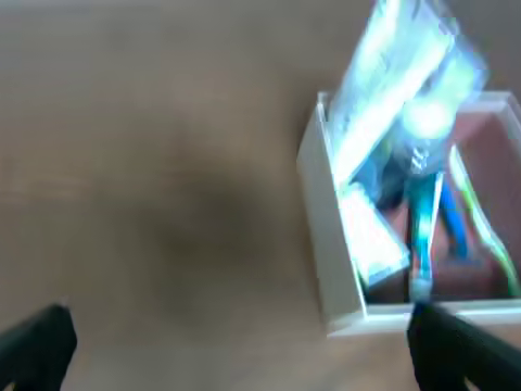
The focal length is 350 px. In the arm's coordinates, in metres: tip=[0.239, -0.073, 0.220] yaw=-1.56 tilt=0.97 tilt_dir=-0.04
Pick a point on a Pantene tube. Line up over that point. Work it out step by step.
Pantene tube: pixel (407, 41)
Going straight down, the gripper lands at: (210, 369)
Gap right in the picture ≈ 0.111 m
Gap up in the picture ≈ 0.175 m
Picture right, in the arm's axes = (cos(yaw), sin(yaw)) = (cos(-1.56), sin(-1.56)) = (0.011, -1.000)
Picture up, in the arm's axes = (-sin(yaw), cos(yaw)) = (1.000, 0.011)
Move = gap right × picture right + gap up × picture up = 0.111 × (0.011, -1.000) + 0.175 × (1.000, 0.011) = (0.176, -0.109) m
Target = tip + move = (0.239, -0.073) + (0.176, -0.109) = (0.415, -0.182) m
Length of the move = √(0.176² + (-0.109)²) = 0.207 m
Already lined up (within 0.02 m)? 0.207 ≥ 0.02, so no
